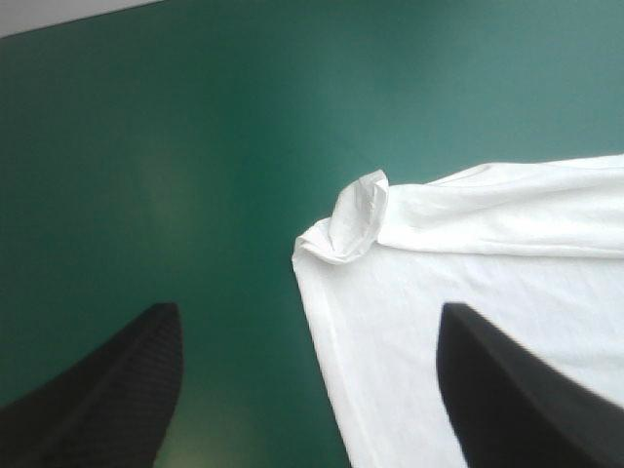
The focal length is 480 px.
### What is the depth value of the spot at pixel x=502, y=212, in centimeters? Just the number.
38.3

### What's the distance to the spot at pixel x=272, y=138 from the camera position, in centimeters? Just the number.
43.8

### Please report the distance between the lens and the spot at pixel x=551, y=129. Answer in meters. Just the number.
0.401

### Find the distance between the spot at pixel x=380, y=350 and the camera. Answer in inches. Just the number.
14.2

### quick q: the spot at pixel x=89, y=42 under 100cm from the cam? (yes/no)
Yes.

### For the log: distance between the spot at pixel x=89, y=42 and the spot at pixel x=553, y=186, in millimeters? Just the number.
467

